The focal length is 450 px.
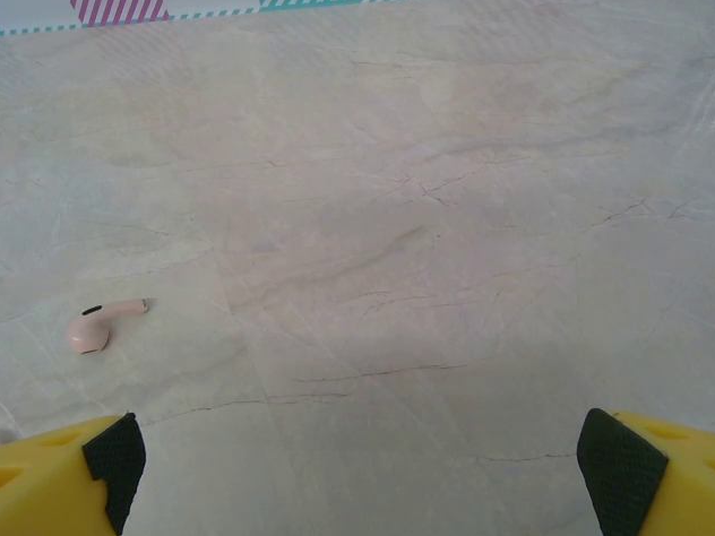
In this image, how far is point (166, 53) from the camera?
0.343m

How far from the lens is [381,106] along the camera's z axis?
0.271m

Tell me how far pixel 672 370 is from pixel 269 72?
0.288 m

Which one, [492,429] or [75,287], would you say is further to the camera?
[75,287]

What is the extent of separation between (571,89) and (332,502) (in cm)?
25.6

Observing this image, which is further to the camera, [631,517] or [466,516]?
[466,516]

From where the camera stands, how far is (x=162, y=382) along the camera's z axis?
0.174 m

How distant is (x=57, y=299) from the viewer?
0.205 metres

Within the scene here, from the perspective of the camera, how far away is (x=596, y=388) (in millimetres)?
157

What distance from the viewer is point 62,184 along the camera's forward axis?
25.7 centimetres

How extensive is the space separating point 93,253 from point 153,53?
0.206 metres

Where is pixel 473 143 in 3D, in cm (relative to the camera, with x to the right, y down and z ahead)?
(6.3, -6.8, 24.2)

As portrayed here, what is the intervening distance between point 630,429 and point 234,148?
9.44 inches

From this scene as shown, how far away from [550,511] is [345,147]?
195 millimetres

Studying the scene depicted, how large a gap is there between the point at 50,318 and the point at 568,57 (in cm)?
32.8

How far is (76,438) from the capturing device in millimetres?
78

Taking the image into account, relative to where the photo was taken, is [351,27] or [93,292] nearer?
[93,292]

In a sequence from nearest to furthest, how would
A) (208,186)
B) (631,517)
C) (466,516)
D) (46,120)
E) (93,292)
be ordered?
(631,517)
(466,516)
(93,292)
(208,186)
(46,120)

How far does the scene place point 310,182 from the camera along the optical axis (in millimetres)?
236

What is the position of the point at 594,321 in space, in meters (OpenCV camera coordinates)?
(0.092, 0.021, 0.172)

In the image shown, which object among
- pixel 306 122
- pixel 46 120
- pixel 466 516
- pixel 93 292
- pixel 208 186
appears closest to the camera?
pixel 466 516

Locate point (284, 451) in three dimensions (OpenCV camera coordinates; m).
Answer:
(-0.025, 0.064, 0.154)

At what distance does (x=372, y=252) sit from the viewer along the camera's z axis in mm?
203
